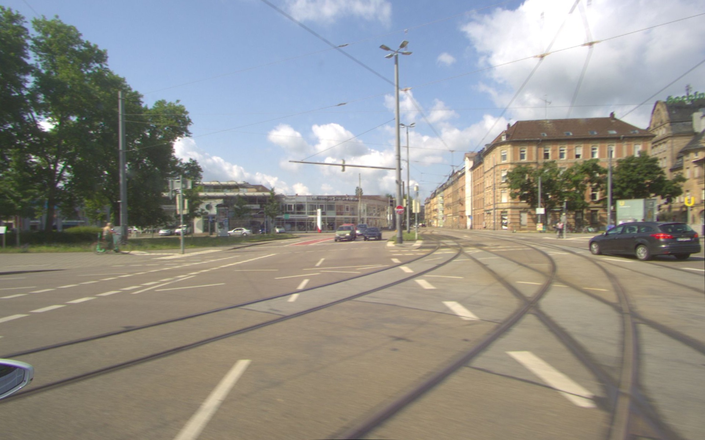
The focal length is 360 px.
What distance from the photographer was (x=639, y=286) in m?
8.32

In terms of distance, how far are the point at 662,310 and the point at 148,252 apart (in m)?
22.6

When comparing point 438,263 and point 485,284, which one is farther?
point 438,263

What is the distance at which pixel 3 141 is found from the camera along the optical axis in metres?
27.2

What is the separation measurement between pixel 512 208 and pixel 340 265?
2302 inches

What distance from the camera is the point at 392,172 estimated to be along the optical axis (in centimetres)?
2639

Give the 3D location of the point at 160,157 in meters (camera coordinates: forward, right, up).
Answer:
(40.42, -21.56, 7.47)

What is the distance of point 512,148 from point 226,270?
206ft

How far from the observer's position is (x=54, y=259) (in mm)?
16853

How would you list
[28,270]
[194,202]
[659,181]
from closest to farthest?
[28,270] < [194,202] < [659,181]

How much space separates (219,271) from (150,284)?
8.74ft

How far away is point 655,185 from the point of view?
172ft

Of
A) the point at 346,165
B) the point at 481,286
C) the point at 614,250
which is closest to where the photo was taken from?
the point at 481,286

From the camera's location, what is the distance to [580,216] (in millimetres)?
56288

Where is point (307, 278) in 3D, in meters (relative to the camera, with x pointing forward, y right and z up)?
(10.00, -1.25, -1.39)

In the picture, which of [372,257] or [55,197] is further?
[55,197]

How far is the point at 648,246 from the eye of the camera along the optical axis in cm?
1363

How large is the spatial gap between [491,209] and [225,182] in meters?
54.4

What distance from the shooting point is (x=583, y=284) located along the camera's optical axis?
8.78 meters

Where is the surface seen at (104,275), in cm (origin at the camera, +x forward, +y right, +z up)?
(1093, -753, -141)

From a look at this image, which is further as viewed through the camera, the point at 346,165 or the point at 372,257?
the point at 346,165

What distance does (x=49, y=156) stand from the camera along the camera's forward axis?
118 ft

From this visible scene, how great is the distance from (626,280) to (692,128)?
9062cm
